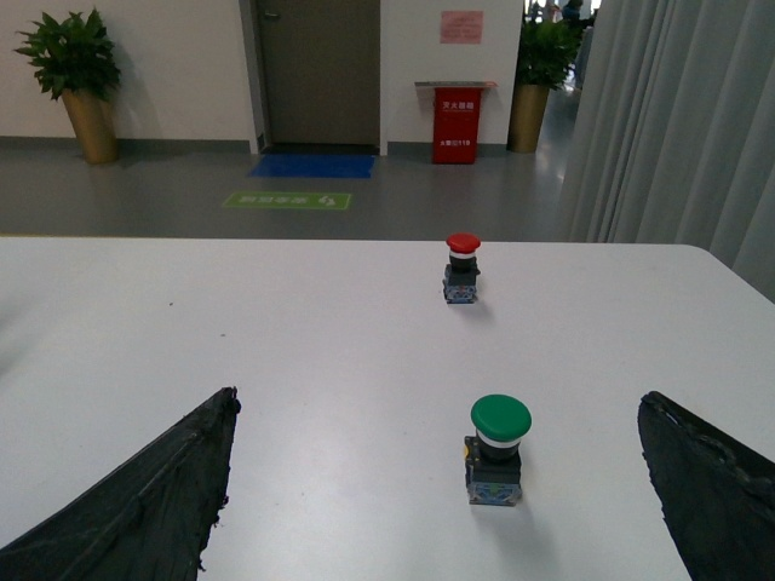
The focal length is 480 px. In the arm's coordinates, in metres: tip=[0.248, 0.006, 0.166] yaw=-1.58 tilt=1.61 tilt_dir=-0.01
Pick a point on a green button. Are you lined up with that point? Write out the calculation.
Green button: pixel (501, 418)
Spot straight below the gripper: below the picture
Gap right in the picture ≈ 0.057 m
Gap up in the picture ≈ 0.147 m
Picture right, in the arm's axes = (cos(yaw), sin(yaw)) = (cos(-1.58), sin(-1.58)) = (-0.009, -1.000)
Picture up, in the arm's axes = (-sin(yaw), cos(yaw)) = (1.000, -0.009)
Move = gap right × picture right + gap up × picture up = 0.057 × (-0.009, -1.000) + 0.147 × (1.000, -0.009) = (0.146, -0.058) m
Goal = tip + move = (0.248, 0.006) + (0.146, -0.058) = (0.394, -0.052) m
Length of the move = √(0.146² + (-0.058)²) = 0.157 m
Lined up (within 0.02 m)? 0.157 ≥ 0.02, so no
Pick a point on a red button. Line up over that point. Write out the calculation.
Red button: pixel (461, 242)
Spot straight below the gripper: below the picture
Gap right in the picture ≈ 0.068 m
Gap up in the picture ≈ 0.420 m
Picture right, in the arm's axes = (cos(yaw), sin(yaw)) = (cos(-1.58), sin(-1.58)) = (-0.009, -1.000)
Picture up, in the arm's axes = (-sin(yaw), cos(yaw)) = (1.000, -0.009)
Move = gap right × picture right + gap up × picture up = 0.068 × (-0.009, -1.000) + 0.420 × (1.000, -0.009) = (0.419, -0.072) m
Goal = tip + move = (0.248, 0.006) + (0.419, -0.072) = (0.667, -0.066) m
Length of the move = √(0.419² + (-0.072)²) = 0.425 m
Lined up before moving (within 0.02 m)? 0.425 ≥ 0.02, so no
